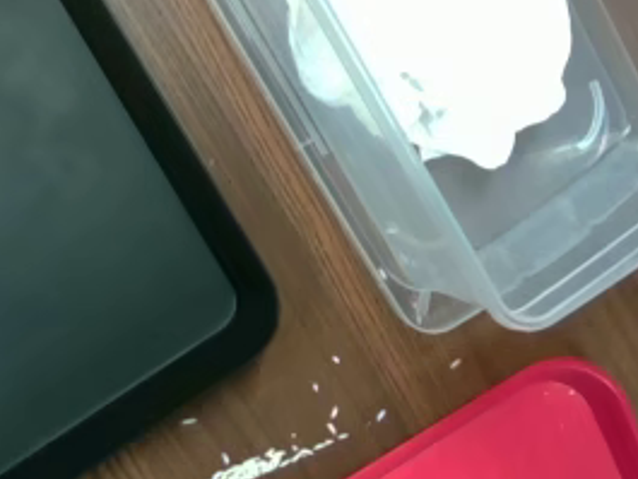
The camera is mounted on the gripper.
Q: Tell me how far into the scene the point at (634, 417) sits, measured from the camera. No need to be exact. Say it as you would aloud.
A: seventeen inches
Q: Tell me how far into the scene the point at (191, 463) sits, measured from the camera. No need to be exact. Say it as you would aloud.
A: fourteen inches
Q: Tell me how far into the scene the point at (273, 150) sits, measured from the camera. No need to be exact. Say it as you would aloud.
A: fifteen inches
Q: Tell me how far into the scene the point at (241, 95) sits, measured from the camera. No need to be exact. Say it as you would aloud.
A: fifteen inches
